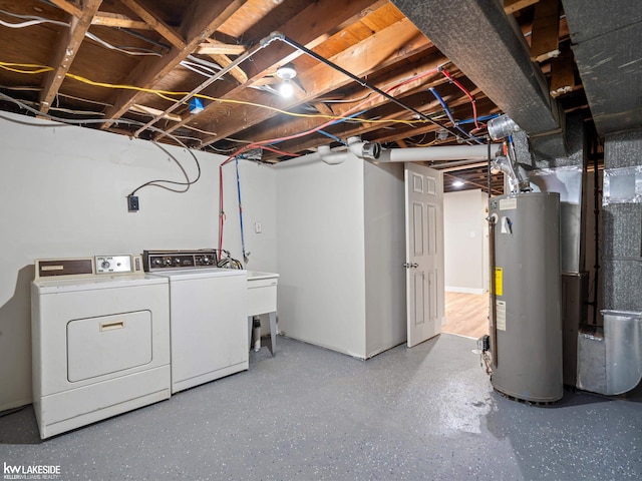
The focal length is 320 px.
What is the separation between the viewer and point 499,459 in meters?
1.70

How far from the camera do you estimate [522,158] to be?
2.68 metres

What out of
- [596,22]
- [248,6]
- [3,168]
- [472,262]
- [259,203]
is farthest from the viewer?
[472,262]

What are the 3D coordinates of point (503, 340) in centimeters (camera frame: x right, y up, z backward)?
(133, -73, -236)

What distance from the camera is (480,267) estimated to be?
6402mm

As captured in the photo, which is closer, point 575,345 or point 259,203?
point 575,345

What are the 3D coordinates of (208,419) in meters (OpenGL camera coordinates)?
(-0.74, -1.17, -2.12)

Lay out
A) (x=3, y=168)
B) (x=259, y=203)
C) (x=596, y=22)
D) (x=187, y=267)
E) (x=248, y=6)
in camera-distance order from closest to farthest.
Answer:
(x=596, y=22), (x=248, y=6), (x=3, y=168), (x=187, y=267), (x=259, y=203)

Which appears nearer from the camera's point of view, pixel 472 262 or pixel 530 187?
pixel 530 187

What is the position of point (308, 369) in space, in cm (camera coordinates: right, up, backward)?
(-11, -116, -290)

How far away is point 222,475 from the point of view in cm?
162

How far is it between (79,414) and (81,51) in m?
2.14

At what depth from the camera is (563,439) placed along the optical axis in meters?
1.87

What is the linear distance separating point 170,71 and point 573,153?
9.40 feet

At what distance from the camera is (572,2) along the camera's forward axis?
1.07 metres

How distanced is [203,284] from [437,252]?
8.75 feet

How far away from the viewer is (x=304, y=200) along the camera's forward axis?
11.9 feet

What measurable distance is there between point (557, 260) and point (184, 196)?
316cm

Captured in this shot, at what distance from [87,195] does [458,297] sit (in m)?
5.89

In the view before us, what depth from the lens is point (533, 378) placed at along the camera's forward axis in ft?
7.32

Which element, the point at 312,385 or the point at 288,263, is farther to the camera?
the point at 288,263

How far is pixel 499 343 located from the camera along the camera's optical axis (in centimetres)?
238

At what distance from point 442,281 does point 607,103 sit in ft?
8.18
